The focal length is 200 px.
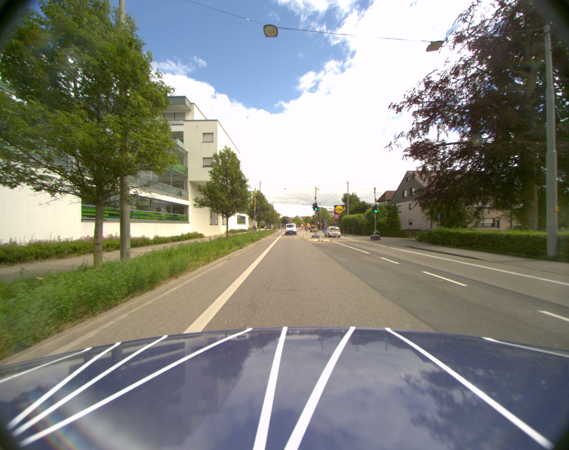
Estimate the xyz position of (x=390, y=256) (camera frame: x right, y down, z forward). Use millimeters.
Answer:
(6092, 1691, 11583)

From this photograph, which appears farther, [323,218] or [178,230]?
[323,218]

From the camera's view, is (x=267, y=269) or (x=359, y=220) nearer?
(x=267, y=269)

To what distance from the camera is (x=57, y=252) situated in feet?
29.4

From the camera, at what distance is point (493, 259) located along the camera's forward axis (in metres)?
10.2

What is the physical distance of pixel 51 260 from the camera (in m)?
8.76

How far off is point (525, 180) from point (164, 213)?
29.3 m

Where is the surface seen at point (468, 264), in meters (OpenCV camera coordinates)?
(8.92, 1.79, 9.75)

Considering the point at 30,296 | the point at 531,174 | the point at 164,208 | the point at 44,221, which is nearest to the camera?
the point at 30,296

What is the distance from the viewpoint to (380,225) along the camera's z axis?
28.5 m

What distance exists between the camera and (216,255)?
9831mm

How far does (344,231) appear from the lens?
133 feet

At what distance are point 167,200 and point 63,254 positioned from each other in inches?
432

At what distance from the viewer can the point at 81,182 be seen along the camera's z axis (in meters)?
4.99

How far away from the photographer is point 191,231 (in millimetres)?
24165

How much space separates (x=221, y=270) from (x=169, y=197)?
1540 cm

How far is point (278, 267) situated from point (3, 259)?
394 inches

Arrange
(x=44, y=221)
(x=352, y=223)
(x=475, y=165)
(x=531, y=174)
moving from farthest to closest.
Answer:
(x=352, y=223), (x=475, y=165), (x=531, y=174), (x=44, y=221)

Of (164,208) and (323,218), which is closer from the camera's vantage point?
(164,208)

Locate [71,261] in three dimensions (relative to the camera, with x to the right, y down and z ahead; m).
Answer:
(-9.90, 1.57, 9.23)

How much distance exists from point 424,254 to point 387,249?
10.0ft

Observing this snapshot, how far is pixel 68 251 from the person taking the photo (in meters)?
9.29

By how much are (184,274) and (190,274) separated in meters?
0.45
